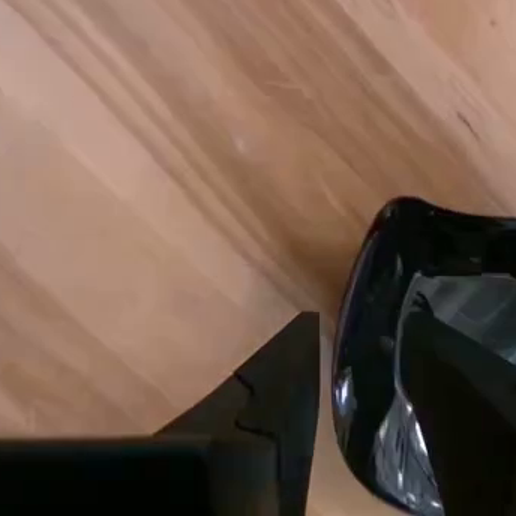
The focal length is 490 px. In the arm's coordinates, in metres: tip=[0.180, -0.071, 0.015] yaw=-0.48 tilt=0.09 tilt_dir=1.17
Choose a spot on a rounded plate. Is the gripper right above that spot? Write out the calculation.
Rounded plate: pixel (509, 321)
Where the gripper would land: (366, 314)
Gap right in the picture ≈ 0.040 m
Gap up in the picture ≈ -0.007 m
Picture right, in the arm's axes = (cos(yaw), sin(yaw)) = (cos(-0.48), sin(-0.48)) = (0.887, -0.462)
Picture up, in the arm's axes = (-sin(yaw), cos(yaw)) = (0.462, 0.887)
Move = gap right × picture right + gap up × picture up = 0.040 × (0.887, -0.462) + (-0.007) × (0.462, 0.887) = (0.032, -0.025) m
New position = tip + move = (0.180, -0.071) + (0.032, -0.025) = (0.212, -0.096) m
Distance to move = √(0.032² + (-0.025)²) = 0.041 m
Lined up (within 0.02 m)? 0.041 ≥ 0.02, so no
